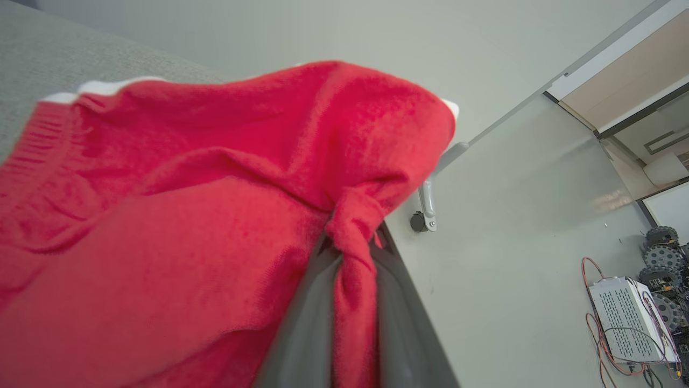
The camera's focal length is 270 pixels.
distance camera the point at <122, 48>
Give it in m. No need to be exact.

Maybe 0.22 m.

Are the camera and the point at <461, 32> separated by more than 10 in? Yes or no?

yes

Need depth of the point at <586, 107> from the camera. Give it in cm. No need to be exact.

Depth: 258 cm.

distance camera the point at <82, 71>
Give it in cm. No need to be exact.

Its depth is about 19 cm.

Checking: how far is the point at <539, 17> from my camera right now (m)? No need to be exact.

Roughly 0.47 m.

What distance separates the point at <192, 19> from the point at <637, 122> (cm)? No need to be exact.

Around 430 cm, point to point.

